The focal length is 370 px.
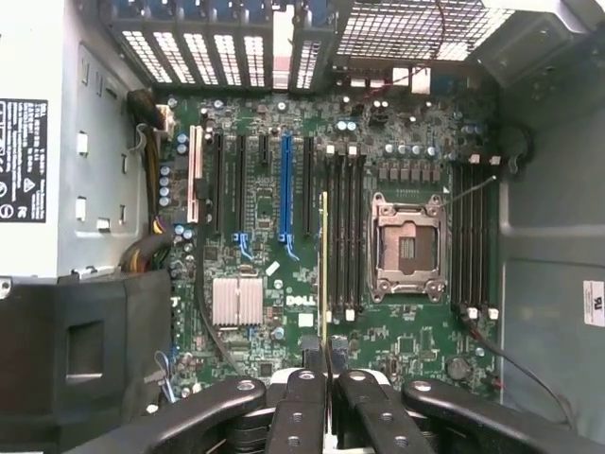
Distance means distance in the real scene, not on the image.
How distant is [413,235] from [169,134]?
0.795ft

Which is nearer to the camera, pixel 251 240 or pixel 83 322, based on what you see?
pixel 83 322

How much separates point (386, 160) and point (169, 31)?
21.1cm

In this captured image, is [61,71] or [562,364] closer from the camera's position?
[61,71]

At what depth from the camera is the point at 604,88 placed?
0.247 m

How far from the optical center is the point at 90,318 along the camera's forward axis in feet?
0.671

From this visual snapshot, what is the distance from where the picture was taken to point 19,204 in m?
0.191

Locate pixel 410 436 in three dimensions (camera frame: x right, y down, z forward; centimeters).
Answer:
(2.3, 4.3, 7.7)

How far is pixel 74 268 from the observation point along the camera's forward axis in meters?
0.210

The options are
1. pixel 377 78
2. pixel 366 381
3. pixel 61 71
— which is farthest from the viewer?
pixel 377 78

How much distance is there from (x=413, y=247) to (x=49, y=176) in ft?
0.952

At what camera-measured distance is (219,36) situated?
25.2 centimetres

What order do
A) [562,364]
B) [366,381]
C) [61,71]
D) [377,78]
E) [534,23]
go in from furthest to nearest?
1. [377,78]
2. [562,364]
3. [534,23]
4. [61,71]
5. [366,381]

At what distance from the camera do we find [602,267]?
9.77 inches

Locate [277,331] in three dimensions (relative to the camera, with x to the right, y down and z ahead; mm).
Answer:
(-22, 91, 338)

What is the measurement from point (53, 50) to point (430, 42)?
259 millimetres

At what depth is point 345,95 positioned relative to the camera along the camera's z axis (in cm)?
35.3

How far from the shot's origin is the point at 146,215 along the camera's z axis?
0.328 meters

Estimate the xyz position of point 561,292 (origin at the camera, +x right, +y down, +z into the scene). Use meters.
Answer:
(0.200, 0.047, 0.284)

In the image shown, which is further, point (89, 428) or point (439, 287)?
point (439, 287)

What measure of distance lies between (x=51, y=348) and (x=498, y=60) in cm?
36.5

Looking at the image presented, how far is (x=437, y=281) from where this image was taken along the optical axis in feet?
1.155

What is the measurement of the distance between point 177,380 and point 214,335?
0.187ft
